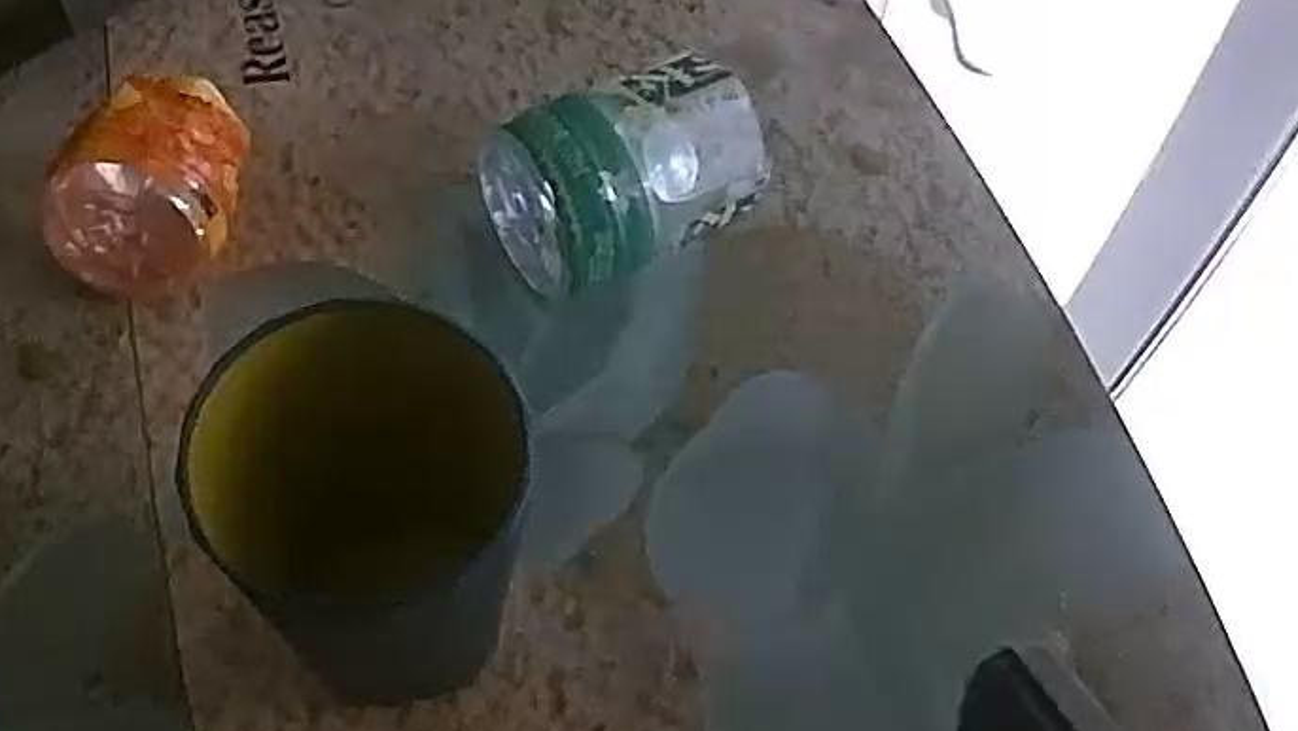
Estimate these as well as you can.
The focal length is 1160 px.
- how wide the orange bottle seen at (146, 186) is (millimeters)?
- Around 65 mm.
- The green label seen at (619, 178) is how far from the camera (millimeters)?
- Around 351 mm.
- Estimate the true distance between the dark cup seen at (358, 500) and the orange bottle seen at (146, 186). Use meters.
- Around 0.122 m.
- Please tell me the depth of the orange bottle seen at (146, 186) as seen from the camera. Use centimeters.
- Around 35.5 cm.
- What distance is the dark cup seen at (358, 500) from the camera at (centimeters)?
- Around 32.1 cm.
